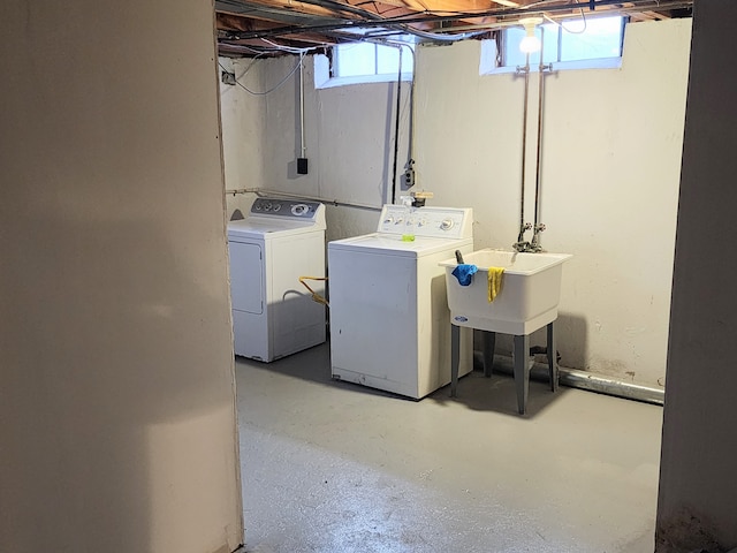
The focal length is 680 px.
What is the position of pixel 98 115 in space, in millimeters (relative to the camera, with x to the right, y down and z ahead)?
(-669, -398, 1696)

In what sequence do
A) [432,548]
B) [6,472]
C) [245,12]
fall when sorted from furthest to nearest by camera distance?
[245,12], [432,548], [6,472]

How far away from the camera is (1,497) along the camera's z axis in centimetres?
158

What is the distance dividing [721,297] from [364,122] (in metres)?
3.06

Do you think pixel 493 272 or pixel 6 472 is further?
pixel 493 272

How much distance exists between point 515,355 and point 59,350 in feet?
7.45

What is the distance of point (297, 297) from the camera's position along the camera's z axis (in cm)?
434

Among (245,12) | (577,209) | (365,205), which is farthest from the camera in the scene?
(365,205)

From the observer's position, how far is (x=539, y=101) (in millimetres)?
3658

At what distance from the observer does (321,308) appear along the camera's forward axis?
14.9 feet

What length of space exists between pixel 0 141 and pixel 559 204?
113 inches

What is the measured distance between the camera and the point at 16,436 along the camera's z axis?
1594 mm

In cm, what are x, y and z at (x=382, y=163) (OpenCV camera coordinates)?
(9, -73, 438)

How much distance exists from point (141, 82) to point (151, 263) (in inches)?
18.9

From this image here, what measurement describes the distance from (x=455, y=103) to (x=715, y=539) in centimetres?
279

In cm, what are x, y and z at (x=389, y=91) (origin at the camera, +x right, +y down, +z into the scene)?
(13, -115, 425)

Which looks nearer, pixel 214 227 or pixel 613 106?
pixel 214 227

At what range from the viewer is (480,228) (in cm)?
403

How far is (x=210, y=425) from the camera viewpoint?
6.95 ft

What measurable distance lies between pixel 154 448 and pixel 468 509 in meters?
1.21

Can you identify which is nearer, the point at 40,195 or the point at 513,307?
the point at 40,195

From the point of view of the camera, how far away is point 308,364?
4191 millimetres

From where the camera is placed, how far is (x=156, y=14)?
1.82m
